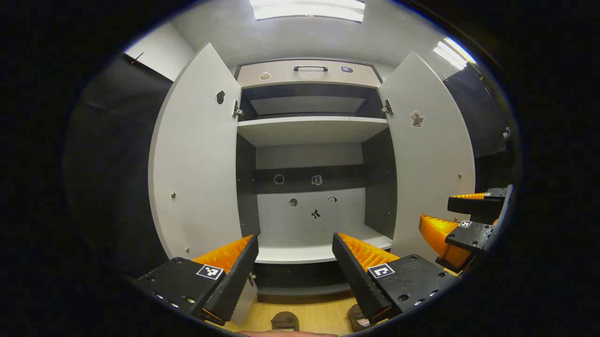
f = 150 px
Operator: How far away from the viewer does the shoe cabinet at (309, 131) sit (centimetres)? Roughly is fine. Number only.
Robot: 50
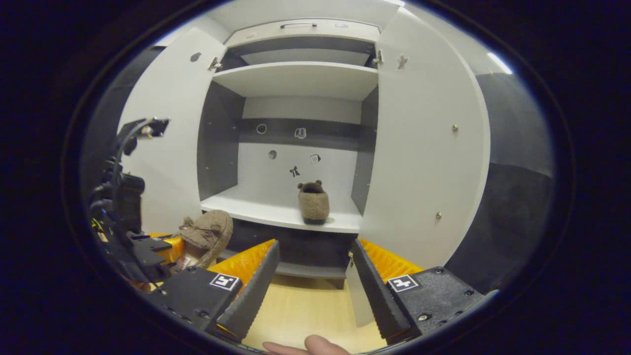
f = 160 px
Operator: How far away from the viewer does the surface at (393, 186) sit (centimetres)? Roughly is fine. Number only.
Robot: 24
